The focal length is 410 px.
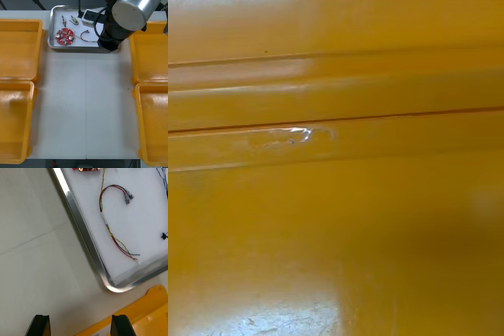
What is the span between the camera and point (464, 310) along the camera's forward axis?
249mm

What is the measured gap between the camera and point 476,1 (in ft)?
0.642

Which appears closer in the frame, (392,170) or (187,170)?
(187,170)

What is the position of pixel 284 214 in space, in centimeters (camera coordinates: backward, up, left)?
(-23.0, -2.6, 2.9)

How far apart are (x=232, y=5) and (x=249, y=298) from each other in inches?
6.42

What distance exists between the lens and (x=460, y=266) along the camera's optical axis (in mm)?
240

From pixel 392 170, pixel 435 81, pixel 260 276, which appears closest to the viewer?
pixel 435 81

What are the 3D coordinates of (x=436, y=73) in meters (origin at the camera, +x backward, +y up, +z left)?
(-0.144, 0.033, -0.036)

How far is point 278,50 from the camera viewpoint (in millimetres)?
204

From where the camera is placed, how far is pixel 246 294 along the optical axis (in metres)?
0.245

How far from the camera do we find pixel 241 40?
0.202m

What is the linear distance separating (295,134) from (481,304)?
0.570 ft

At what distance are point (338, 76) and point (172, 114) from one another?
60 mm

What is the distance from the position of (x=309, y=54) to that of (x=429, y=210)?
0.106 m

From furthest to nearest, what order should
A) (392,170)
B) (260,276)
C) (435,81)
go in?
(260,276)
(392,170)
(435,81)

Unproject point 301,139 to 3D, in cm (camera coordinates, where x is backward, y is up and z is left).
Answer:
(-15.1, 1.0, 1.3)

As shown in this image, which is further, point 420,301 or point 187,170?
point 420,301

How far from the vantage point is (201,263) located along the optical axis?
0.239m

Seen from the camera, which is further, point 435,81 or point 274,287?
point 274,287

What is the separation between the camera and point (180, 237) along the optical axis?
23.4 centimetres

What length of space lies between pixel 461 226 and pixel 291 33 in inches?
5.50

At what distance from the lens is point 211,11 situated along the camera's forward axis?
198mm

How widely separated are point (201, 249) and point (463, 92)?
0.555ft
